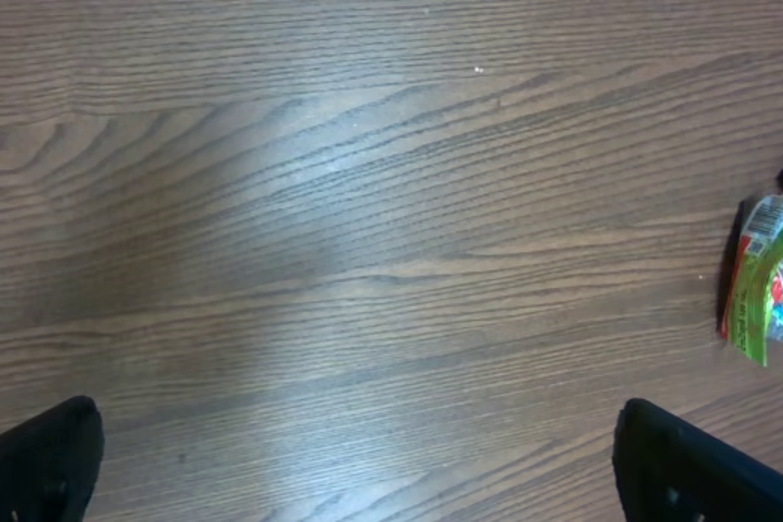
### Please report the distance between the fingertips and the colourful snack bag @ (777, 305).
17.5 in.

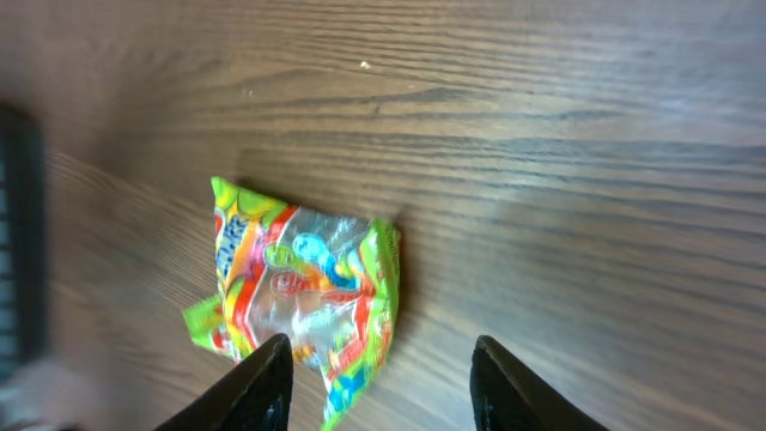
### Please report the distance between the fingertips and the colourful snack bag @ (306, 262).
5.9 in.

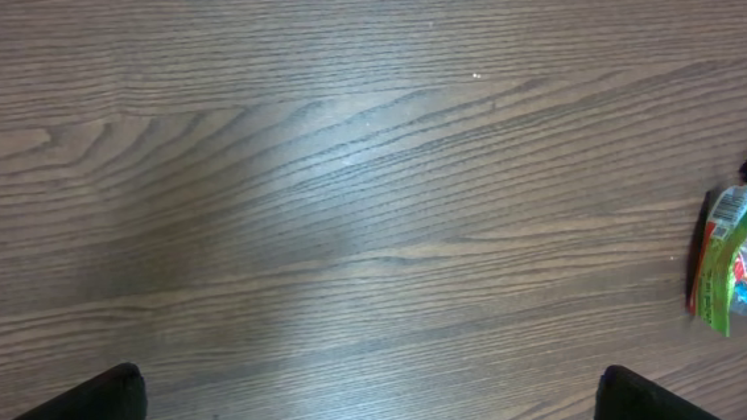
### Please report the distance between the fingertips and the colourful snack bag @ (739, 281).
17.4 in.

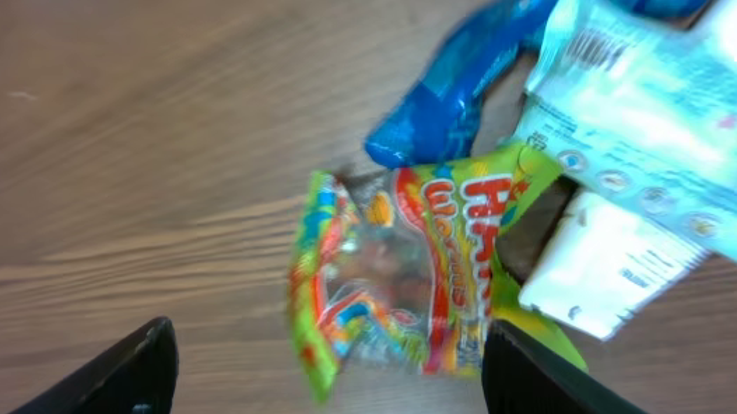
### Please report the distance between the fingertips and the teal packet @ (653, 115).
6.9 in.

